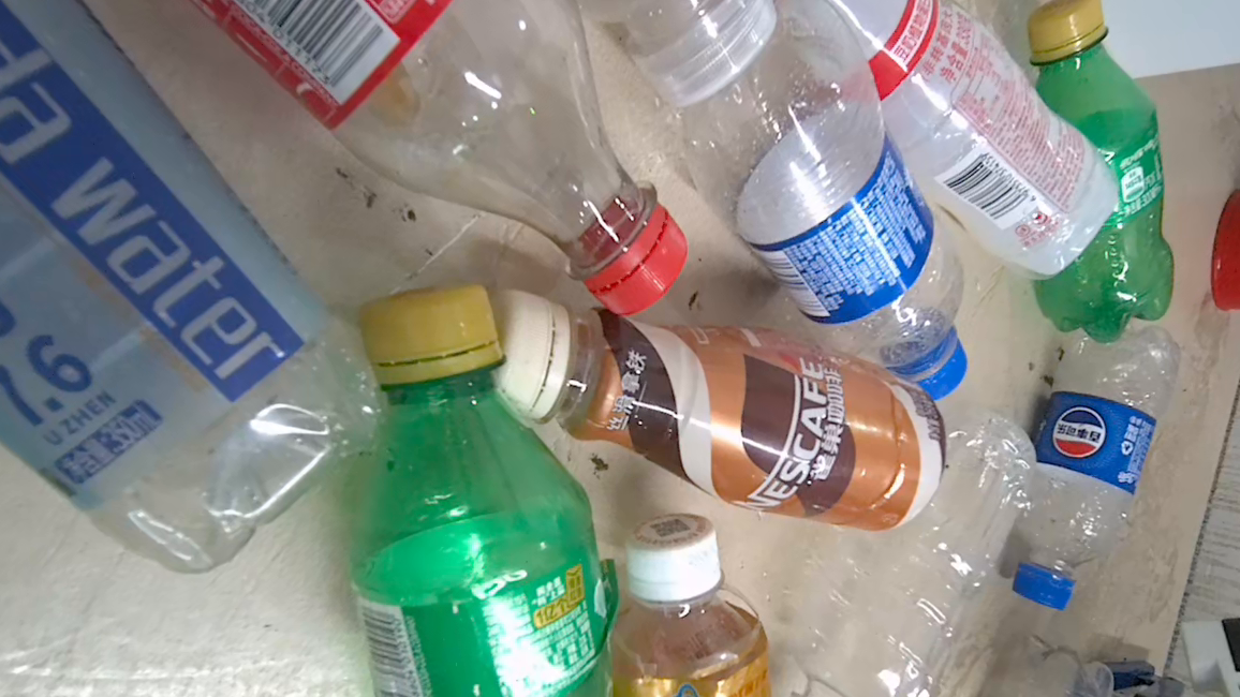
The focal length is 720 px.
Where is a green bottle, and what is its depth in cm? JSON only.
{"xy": [482, 583], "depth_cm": 16.3}
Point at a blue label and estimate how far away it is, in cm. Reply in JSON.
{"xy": [1096, 435], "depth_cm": 39.5}
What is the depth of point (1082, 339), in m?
0.417
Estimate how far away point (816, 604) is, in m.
0.330
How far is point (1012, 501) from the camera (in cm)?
30.9
